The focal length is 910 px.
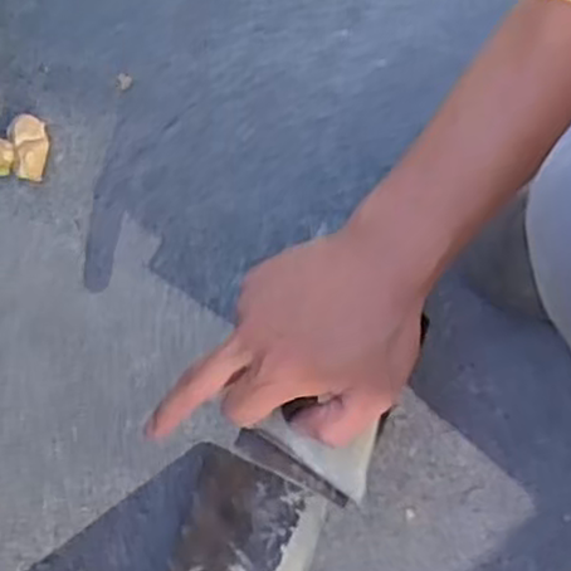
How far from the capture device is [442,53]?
2.218 feet

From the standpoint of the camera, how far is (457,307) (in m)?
0.646

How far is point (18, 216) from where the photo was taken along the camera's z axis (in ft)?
2.030

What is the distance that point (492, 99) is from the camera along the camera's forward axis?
476 mm

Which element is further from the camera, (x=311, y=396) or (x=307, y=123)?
(x=307, y=123)

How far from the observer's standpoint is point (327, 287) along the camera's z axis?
1.591 feet

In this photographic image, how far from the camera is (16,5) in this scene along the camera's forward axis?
0.646m

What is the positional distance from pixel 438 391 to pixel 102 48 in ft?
1.111

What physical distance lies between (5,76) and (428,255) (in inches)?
13.63

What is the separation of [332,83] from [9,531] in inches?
15.27

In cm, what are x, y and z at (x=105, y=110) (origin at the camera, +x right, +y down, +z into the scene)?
(-13.0, -12.7, 64.1)

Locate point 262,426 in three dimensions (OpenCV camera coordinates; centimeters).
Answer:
(-1.4, 7.8, 50.2)

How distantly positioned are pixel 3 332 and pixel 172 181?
160mm

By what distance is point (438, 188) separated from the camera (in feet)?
1.571

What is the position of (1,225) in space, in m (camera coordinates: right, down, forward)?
(-0.200, -0.042, 0.617)

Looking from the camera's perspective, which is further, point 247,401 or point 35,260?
point 35,260

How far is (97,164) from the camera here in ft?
2.075

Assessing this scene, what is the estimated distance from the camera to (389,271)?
48.0 centimetres

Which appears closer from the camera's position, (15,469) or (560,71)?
(560,71)

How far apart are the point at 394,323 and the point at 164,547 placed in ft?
0.796

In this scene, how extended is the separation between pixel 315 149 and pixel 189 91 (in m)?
0.100
